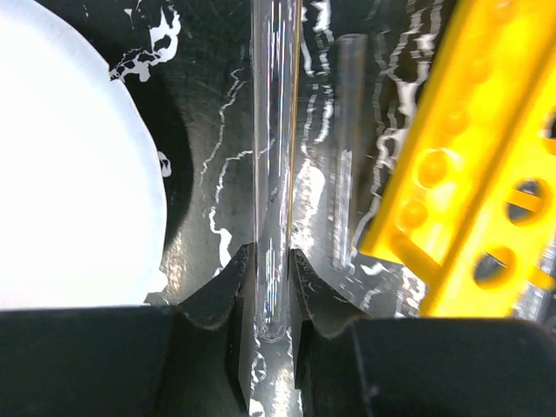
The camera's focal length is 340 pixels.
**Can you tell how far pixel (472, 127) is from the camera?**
I'd say 20.9 cm.

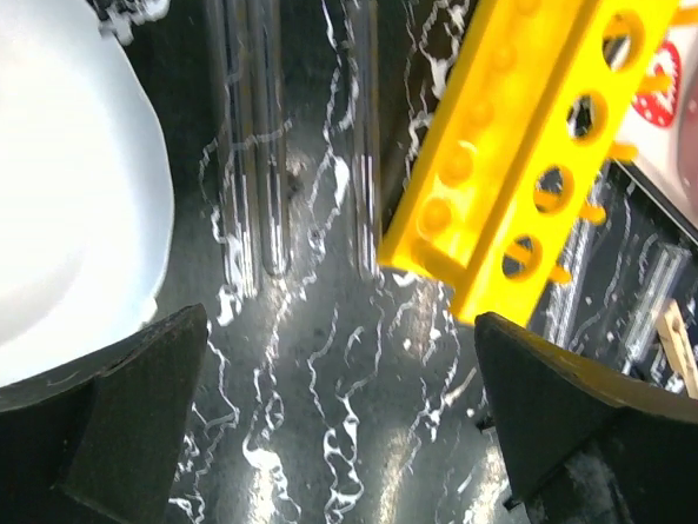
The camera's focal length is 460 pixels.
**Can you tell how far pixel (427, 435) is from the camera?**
I'd say 34.4 cm.

